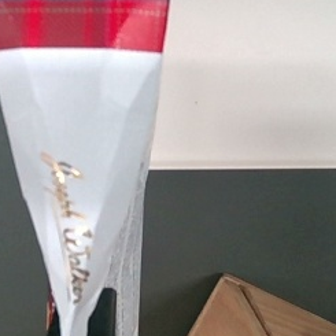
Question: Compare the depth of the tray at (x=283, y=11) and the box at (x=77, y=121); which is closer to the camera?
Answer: The box

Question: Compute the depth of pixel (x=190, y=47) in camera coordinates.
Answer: About 46.4 centimeters

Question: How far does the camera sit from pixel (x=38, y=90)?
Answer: About 11.9 centimeters

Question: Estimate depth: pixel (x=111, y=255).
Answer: About 12.7 centimeters

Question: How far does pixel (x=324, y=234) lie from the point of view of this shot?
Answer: About 53.1 centimeters

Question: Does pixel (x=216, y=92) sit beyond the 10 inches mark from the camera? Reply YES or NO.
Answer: YES

